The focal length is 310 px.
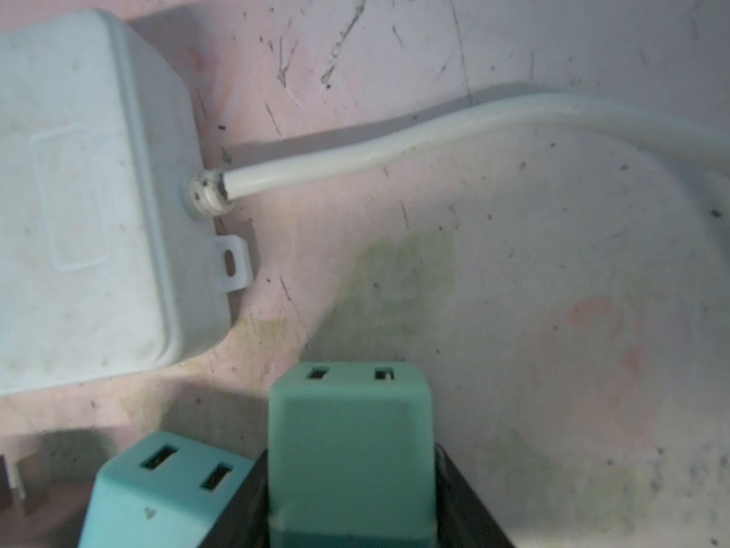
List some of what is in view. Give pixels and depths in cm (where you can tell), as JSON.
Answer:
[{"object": "green plug", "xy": [348, 417]}, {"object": "pink plug", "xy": [2, 484], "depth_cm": 8.5}, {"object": "white cord", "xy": [424, 137]}, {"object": "teal plug", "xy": [163, 493], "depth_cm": 7.3}]

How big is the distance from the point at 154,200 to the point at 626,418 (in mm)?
141

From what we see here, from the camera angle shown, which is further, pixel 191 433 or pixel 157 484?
pixel 191 433

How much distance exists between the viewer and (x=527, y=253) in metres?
0.095

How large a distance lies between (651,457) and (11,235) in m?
0.181

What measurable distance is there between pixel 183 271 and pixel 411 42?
0.090m

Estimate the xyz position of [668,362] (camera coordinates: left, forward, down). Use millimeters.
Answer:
(-89, 94, 24)

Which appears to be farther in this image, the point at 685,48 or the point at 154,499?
the point at 685,48

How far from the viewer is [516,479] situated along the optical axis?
96 millimetres

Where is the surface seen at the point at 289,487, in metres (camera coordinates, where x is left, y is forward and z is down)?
(0.017, 0.067, 0.045)

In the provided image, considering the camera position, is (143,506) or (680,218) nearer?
(143,506)

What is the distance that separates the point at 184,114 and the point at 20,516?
118mm

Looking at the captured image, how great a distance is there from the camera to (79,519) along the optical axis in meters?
0.082

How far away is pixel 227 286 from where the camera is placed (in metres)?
0.091

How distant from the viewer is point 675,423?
94 mm

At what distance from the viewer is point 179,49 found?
0.098 m

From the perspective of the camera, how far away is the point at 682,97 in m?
0.094

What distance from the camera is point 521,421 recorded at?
95 mm
